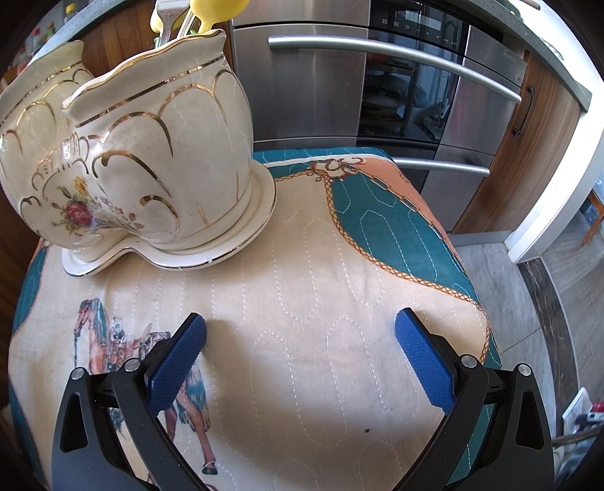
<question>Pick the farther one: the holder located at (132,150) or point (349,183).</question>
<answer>The more distant is point (349,183).</answer>
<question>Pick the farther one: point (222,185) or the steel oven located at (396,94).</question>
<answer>The more distant is the steel oven located at (396,94).</answer>
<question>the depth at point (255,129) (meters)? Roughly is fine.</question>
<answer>Looks like 0.36 meters.</answer>
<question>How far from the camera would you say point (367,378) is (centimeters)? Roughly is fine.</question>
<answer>It's 9 centimeters away.</answer>
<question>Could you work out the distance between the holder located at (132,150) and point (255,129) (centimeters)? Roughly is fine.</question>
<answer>Just about 35 centimeters.</answer>
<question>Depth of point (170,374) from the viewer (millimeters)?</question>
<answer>I'd estimate 67 millimeters.</answer>
